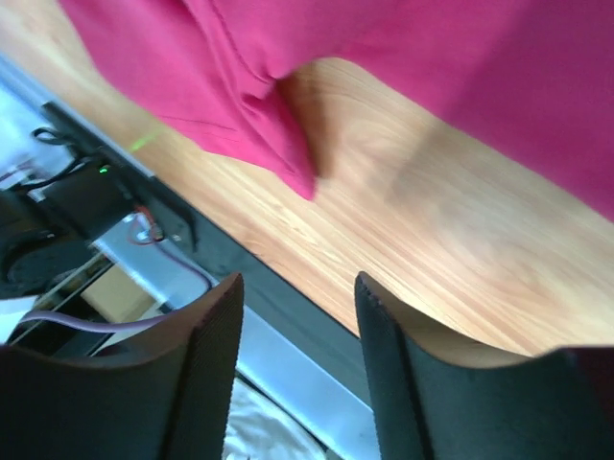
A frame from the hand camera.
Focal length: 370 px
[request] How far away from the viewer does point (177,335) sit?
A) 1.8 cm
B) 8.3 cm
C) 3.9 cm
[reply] B)
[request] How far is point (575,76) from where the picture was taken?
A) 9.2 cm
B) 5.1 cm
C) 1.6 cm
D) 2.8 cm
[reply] A)
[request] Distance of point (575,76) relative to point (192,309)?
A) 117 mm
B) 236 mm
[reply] A)
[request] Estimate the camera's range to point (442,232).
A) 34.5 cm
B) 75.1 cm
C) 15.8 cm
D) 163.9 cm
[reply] C)
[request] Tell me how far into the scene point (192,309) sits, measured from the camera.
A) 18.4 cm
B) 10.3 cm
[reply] B)
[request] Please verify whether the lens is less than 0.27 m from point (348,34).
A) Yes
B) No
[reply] A)
